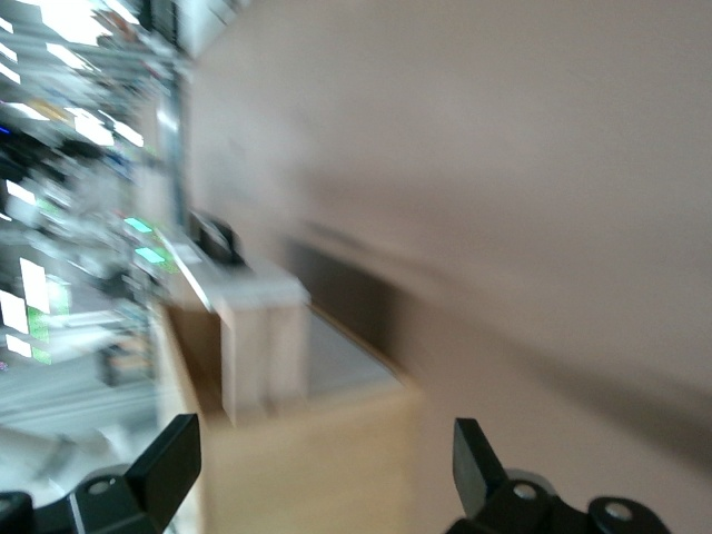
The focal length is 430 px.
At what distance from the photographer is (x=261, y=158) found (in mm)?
748

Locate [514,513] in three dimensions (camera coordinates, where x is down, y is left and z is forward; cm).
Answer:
(5.5, -3.5, 9.6)

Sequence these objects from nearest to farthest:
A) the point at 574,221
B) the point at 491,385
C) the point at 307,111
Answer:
the point at 574,221 → the point at 491,385 → the point at 307,111

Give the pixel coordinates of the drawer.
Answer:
(251, 284)

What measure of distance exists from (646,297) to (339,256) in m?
0.350

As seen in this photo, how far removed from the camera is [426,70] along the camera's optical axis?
0.359 m

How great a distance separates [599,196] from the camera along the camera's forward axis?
0.796 feet

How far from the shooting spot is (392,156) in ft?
1.355

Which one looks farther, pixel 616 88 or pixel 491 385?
pixel 491 385

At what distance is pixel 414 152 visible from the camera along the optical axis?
1.254 feet

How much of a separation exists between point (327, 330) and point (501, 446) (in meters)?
0.244

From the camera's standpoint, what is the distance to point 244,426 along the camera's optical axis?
0.332 meters

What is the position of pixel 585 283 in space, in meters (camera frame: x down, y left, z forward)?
(0.008, -0.135, 0.255)

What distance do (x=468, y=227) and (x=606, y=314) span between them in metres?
0.120

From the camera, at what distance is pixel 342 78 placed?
0.486 meters

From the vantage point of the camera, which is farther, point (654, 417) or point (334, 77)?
point (334, 77)

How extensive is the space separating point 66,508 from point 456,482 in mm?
111

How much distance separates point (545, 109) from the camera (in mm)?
267
